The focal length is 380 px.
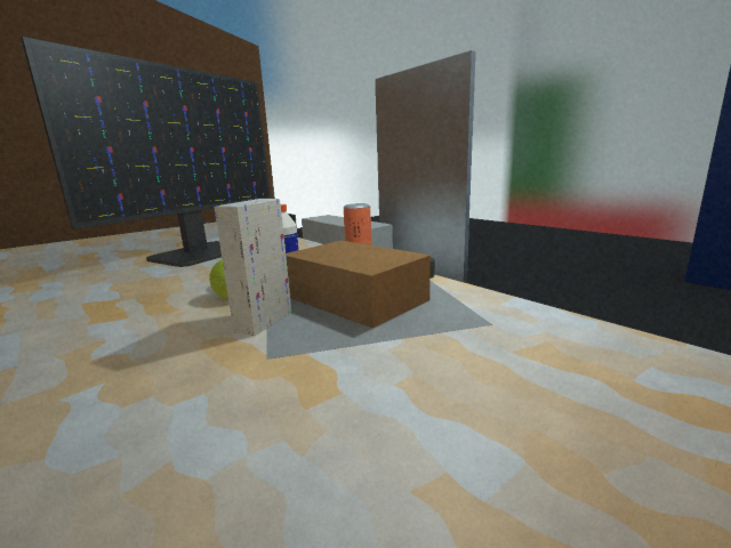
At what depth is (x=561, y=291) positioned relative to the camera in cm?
263.5

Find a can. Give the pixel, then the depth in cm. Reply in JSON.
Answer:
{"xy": [358, 223], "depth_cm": 89.3}

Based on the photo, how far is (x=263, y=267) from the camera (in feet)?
1.717

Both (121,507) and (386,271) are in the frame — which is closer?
(121,507)

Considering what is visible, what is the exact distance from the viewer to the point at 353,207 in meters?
0.885

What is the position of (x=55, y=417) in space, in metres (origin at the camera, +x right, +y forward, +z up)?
(-0.298, 0.365, -0.138)

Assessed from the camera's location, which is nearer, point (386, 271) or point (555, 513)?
point (555, 513)

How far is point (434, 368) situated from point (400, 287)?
16.0 cm

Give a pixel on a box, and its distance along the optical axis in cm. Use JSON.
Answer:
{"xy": [359, 280], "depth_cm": 52.2}

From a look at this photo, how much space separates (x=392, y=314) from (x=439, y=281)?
19.6cm

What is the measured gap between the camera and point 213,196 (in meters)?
1.024

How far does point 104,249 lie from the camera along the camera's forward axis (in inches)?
44.67

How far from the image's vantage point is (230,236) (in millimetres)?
485

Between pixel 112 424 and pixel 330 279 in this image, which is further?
pixel 330 279

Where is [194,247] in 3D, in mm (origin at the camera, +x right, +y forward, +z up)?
(-453, 1006, 71)

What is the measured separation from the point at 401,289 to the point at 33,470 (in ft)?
1.407

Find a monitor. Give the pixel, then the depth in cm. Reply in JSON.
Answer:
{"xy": [147, 140], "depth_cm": 86.2}

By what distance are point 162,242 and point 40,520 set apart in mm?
1068

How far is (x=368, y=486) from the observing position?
0.893ft

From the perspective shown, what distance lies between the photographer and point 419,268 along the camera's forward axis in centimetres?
58.3
